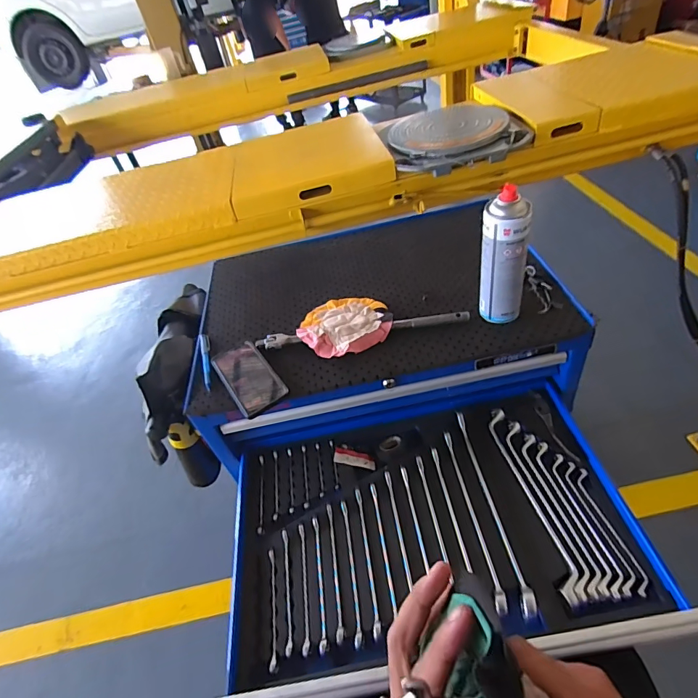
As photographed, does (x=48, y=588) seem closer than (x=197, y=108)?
Yes

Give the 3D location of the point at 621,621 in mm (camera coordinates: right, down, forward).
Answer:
(341, 341, 536)

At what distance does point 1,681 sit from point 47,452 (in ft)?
3.047

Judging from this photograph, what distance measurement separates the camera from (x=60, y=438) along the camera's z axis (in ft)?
6.504

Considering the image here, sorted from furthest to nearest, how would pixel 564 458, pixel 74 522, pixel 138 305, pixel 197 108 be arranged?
pixel 138 305
pixel 197 108
pixel 74 522
pixel 564 458

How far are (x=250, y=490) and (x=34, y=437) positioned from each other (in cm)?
180.6

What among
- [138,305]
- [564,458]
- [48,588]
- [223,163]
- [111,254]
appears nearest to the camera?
[564,458]

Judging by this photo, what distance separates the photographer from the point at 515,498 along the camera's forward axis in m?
0.649

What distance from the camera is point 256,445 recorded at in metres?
0.789

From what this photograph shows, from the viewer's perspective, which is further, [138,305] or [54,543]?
[138,305]

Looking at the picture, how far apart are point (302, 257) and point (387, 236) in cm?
18.6

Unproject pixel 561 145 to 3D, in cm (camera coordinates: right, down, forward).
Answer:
(50.6, -48.6, 102.2)

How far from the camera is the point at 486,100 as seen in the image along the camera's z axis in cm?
125.1

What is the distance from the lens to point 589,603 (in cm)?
54.5

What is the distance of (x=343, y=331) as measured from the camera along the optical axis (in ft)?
2.362

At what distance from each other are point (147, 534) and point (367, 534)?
1337mm

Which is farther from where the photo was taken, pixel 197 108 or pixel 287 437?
pixel 197 108

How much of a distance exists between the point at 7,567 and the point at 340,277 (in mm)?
1702

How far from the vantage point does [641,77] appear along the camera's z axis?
1.173 m

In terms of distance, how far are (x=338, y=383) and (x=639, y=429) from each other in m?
2.152

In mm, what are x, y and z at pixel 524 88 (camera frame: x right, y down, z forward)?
(665, -988, 1626)

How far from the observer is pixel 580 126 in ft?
3.331

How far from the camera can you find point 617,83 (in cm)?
126.1
